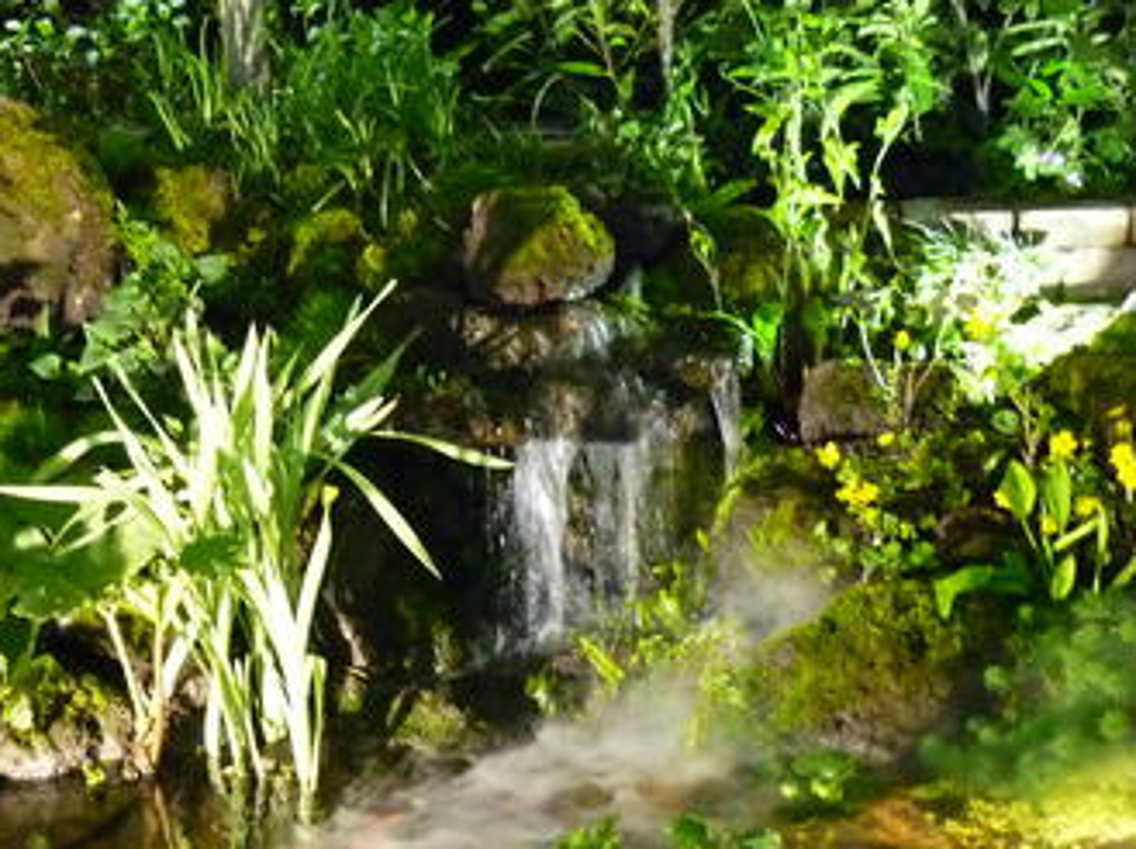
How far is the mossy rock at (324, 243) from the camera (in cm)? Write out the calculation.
Edges: (288, 247), (372, 247)
Actual span ~ 16.0 cm
Span in pixels = 372 - 288 = 84 px
Focal length ~ 2100 px
Depth = focal length * actual span / span in pixels = 2100 * 16.0 / 84 = 400.0 cm
